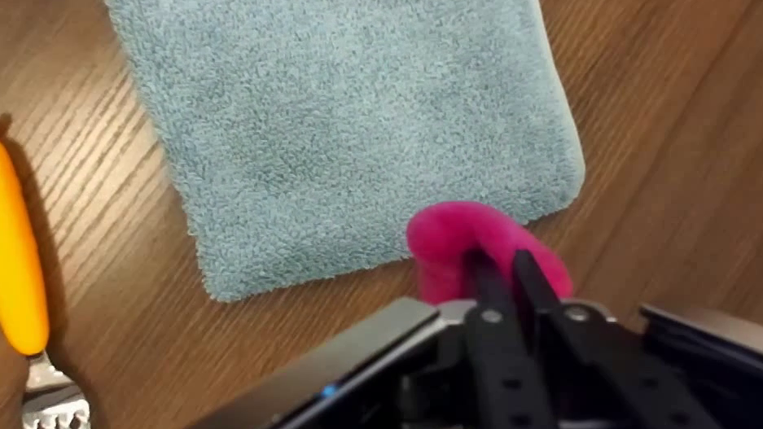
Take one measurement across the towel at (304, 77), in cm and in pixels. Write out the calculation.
Physical span ≈ 16.6 cm
Opposite edges: (153, 122), (539, 9)
Span in the image = √((539 - 153)² + (122 - 9)²) = 402 px
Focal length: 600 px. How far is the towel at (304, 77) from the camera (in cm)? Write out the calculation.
Depth = focal length · physical span / span in the image = 600 · 16.6 / 402 = 24.8 cm
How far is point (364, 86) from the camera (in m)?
0.245
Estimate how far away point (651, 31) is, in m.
0.286
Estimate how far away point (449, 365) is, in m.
0.121
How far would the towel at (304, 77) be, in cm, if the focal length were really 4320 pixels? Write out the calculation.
Depth = focal length · physical span / span in the image = 4320 · 16.6 / 402 = 178.4 cm
